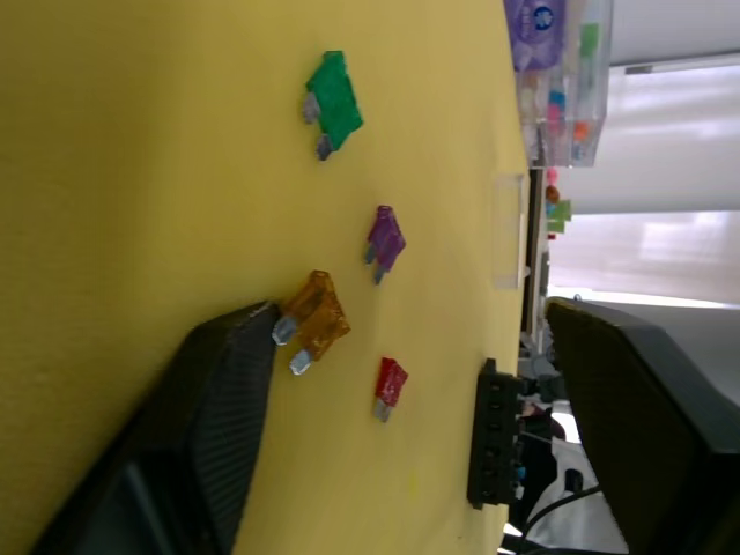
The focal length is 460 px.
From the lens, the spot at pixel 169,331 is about 2.7 in away.
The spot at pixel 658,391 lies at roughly 2.4 in from the camera.
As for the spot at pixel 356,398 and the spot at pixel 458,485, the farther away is the spot at pixel 458,485.
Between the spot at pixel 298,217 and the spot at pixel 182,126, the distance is 1.4 in.
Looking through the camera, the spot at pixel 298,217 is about 3.8 in away.
